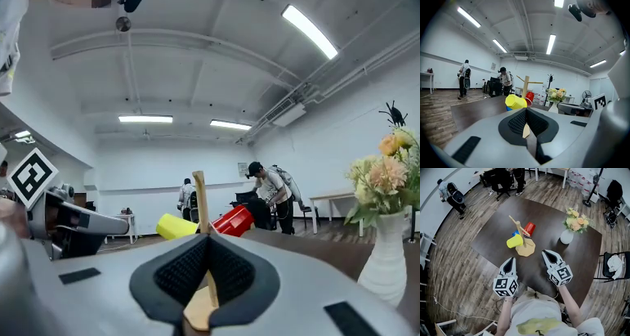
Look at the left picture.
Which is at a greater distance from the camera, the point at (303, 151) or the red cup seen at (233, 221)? the point at (303, 151)
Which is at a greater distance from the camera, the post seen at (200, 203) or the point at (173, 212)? the point at (173, 212)
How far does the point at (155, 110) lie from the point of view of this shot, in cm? ~279.5 cm
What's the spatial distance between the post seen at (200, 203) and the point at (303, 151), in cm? ~373.6 cm
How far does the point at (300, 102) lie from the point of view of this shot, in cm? ~236.0 cm
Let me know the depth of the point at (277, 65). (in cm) ~191.8 cm
